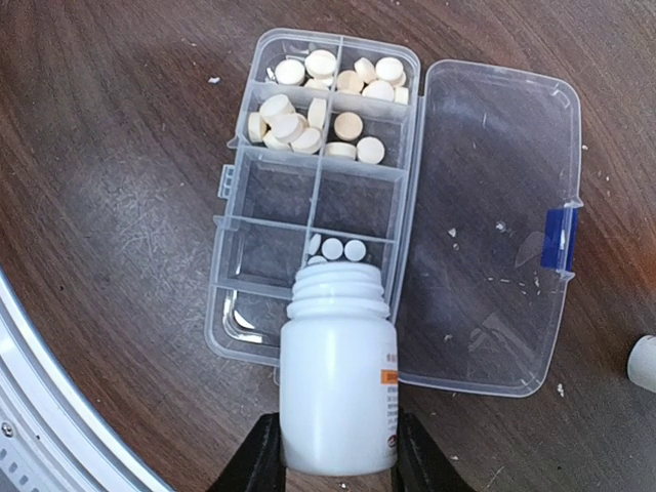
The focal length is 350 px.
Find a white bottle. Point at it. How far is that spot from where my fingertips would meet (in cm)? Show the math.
Where the fingertips would meet: at (338, 429), depth: about 9.2 cm
White bottle: at (338, 343), depth: about 8.0 cm
Forward = object depth - fingertip depth = 8.0 - 9.2 = -1.2 cm
Right of the fingertips: about 0.0 cm
Down from the fingertips: about -3.1 cm
Total distance = sqrt(forward^2 + right^2 + down^2) = sqrt((-1.2)^2 + 0.0^2 + (-3.1)^2) = 3.3 cm
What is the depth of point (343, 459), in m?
0.07
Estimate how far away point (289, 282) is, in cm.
13.5
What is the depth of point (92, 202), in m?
0.13
